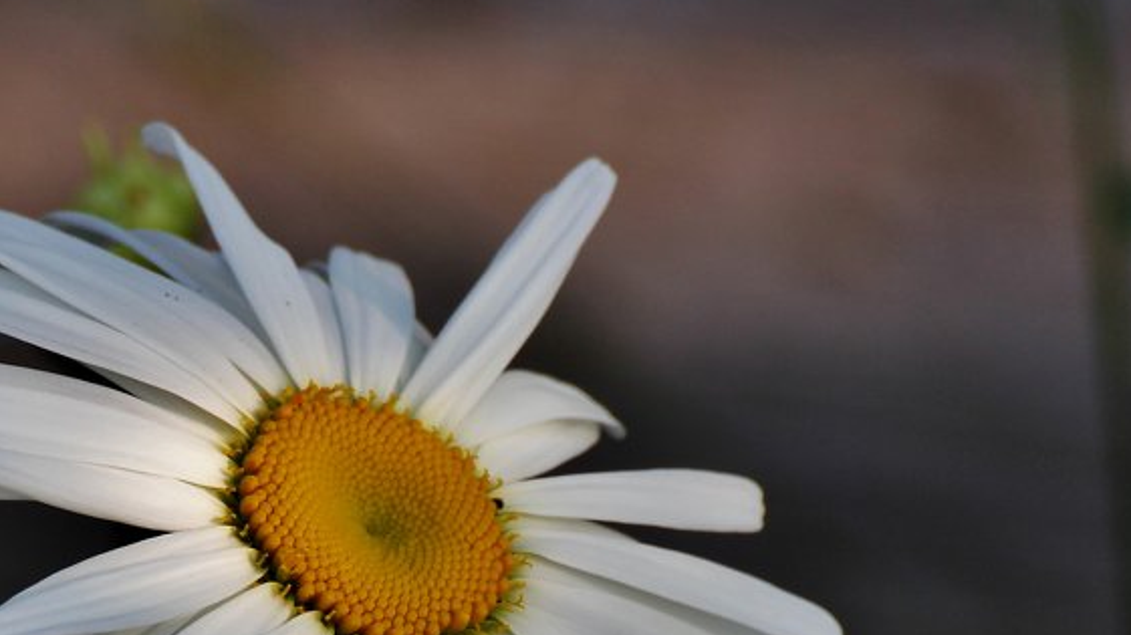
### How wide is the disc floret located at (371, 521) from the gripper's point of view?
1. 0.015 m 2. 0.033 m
1

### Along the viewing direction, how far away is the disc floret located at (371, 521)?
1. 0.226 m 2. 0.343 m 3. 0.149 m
3

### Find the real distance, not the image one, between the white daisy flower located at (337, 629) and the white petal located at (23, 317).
0.022 m

